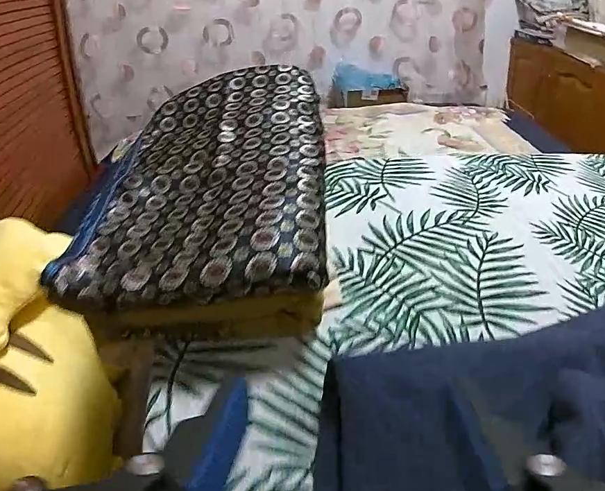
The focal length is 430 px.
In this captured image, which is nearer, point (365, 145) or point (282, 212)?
point (282, 212)

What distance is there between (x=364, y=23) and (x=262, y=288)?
2.053 metres

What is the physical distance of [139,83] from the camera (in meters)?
1.919

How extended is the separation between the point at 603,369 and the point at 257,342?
21.3cm

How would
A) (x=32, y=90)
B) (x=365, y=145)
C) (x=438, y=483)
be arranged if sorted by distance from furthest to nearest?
(x=365, y=145)
(x=32, y=90)
(x=438, y=483)

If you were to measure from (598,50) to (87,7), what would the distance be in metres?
2.360

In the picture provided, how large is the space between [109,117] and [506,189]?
2080mm

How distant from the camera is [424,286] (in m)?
0.294

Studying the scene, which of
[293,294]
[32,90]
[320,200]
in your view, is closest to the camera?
[293,294]

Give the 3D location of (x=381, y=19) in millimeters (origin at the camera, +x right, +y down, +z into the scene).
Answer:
(365, -1137, 1910)

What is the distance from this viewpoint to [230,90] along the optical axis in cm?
41.5

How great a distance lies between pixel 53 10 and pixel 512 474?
1.282 meters

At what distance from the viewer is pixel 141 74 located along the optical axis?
6.217 ft

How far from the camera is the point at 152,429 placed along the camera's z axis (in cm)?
21.1

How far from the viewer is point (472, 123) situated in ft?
4.478

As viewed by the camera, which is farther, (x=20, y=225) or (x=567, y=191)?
(x=20, y=225)

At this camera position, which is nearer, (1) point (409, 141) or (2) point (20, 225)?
(2) point (20, 225)

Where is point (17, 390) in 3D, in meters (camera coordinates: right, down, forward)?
(-0.290, 0.136, 0.342)

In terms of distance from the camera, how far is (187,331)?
0.262 metres

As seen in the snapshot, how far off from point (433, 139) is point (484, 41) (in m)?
1.254

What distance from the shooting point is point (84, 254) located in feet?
0.819

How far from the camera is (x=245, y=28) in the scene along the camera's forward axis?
1.858m

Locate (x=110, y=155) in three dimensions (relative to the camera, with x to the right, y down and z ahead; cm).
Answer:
(-64.0, -30.4, 130.8)
